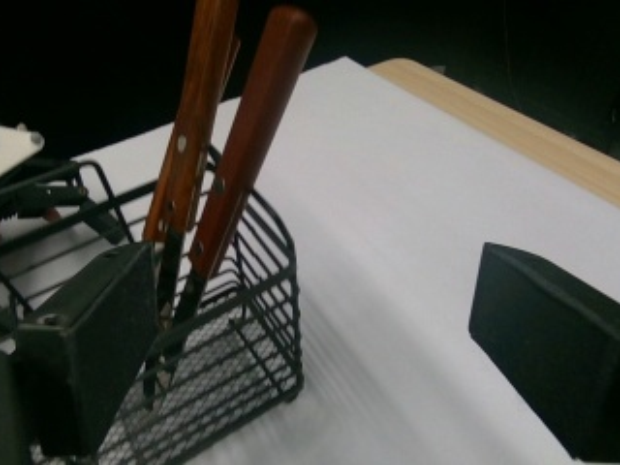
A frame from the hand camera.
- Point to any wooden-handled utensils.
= x=202, y=126
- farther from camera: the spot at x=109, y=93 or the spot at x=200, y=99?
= spot at x=109, y=93
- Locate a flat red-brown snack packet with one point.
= Flat red-brown snack packet not visible.
